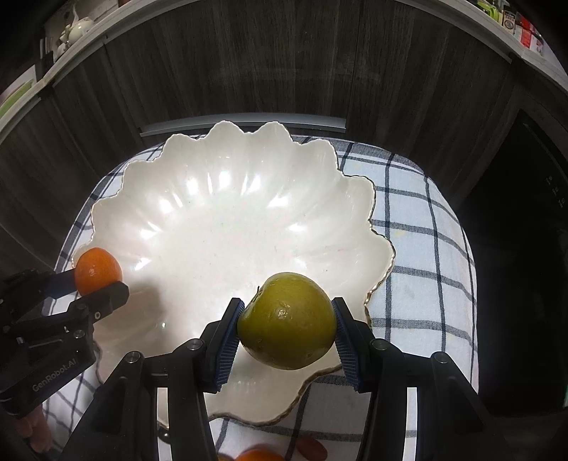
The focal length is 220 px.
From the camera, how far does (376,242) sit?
0.485 ft

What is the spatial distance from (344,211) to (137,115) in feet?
2.075

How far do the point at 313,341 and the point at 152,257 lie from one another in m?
0.201

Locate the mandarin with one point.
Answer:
(98,271)

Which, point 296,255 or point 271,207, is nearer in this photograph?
point 296,255

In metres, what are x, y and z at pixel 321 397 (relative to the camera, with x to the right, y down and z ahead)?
(0.029, 0.125, 0.146)

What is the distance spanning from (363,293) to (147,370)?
12.8 cm

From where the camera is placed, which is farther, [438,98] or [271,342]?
[438,98]

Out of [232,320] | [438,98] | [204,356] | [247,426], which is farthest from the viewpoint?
[438,98]

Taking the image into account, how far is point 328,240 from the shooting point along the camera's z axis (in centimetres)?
19.5

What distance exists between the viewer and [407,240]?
0.213 m

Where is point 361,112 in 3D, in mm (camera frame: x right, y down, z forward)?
(164, -290, 400)

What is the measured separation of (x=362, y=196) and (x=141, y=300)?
8.98 inches

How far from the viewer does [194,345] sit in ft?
0.234

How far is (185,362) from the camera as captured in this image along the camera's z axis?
6.1cm

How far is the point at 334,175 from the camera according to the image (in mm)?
191

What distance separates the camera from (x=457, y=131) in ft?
1.160

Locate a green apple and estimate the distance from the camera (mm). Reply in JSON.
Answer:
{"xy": [288, 319], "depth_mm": 84}

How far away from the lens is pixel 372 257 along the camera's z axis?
0.147 m
